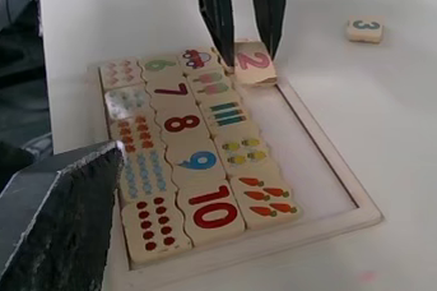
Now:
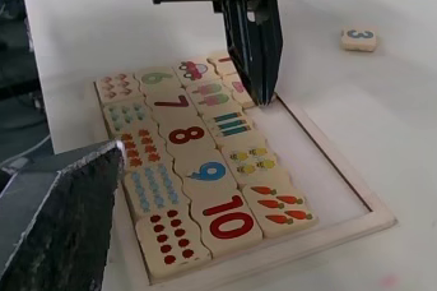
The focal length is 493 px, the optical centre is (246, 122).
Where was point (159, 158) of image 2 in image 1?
[153, 146]
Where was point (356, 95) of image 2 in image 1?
[356, 87]
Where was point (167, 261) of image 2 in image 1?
[148, 247]
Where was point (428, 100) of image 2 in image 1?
[430, 94]
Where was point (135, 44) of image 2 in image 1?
[141, 31]
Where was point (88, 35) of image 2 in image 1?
[96, 21]
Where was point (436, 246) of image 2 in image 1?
[420, 244]
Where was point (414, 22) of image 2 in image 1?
[424, 14]
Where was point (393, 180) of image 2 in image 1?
[383, 175]
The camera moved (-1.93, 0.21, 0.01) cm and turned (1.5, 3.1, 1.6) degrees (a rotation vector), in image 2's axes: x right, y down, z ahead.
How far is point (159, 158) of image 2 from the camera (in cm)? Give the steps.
Same point in image 1: (153, 146)
Lens distortion: small
With the camera's turn undone = (153, 146) rotated by (-1.5, -3.1, -1.6) degrees = (126, 162)
Shift in x = 126 − 159 = -33 px
Pixels from centre = 126 − 246 = -120 px
Depth = (focal length × move right − pixels from centre × move ahead) ÷ shift = (493 × (-1.93) − (-120) × 0.01) ÷ (-33) = (-951.49 − (-1.2)) ÷ (-33) = -950.29 ÷ (-33) = 28.8 cm
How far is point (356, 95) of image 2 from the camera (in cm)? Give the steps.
Same point in image 1: (356, 87)
Lens distortion: small
With the camera's turn undone = (356, 87) rotated by (-1.5, -3.1, -1.6) degrees = (327, 98)
Shift in x = 327 − 356 = -29 px
Pixels from centre = 327 − 246 = 81 px
Depth = (focal length × move right − pixels from centre × move ahead) ÷ shift = (493 × (-1.93) − 81 × 0.01) ÷ (-29) = (-951.49 − 0.81) ÷ (-29) = -952.3 ÷ (-29) = 32.8 cm
